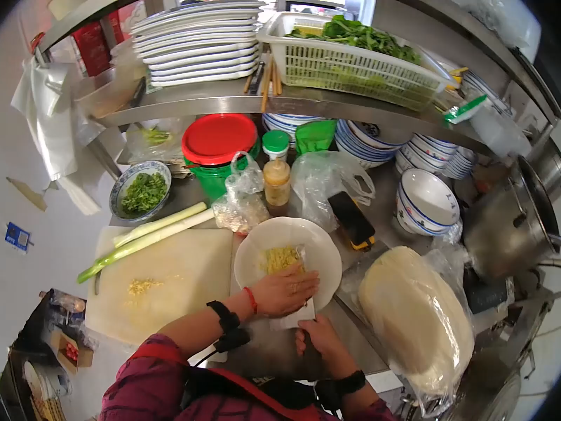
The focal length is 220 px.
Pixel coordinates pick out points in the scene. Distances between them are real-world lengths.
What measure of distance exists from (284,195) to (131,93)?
428 millimetres

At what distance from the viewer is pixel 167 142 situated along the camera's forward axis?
0.542 m

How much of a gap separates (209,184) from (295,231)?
258mm

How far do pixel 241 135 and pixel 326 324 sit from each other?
445mm

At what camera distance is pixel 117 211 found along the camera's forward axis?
0.479m

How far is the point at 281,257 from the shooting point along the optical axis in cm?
45.1

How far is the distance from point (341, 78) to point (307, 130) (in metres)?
0.194

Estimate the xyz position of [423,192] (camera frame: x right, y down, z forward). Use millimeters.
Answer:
(412, -55, 524)

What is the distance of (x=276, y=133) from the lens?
21.40 inches

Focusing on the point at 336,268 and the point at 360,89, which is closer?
the point at 360,89

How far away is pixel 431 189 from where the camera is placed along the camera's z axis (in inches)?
20.70

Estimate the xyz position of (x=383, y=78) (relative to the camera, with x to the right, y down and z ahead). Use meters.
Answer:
(0.193, -0.243, 0.311)

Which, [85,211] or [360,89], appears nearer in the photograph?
[360,89]

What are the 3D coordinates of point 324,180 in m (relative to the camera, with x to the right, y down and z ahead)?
(0.113, -0.078, 0.548)

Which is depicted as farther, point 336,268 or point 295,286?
point 336,268

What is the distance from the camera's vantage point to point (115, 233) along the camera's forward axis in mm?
482

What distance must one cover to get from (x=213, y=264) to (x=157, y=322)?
21.0 cm

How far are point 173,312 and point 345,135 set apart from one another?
0.643 meters

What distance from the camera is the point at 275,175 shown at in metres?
0.443

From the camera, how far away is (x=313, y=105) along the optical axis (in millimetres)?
366

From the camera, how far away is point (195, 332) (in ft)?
0.975
